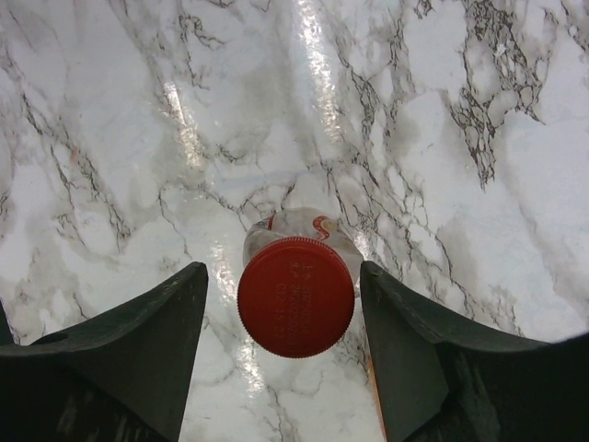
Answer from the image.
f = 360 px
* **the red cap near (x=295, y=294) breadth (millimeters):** 40
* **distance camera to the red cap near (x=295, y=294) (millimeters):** 119
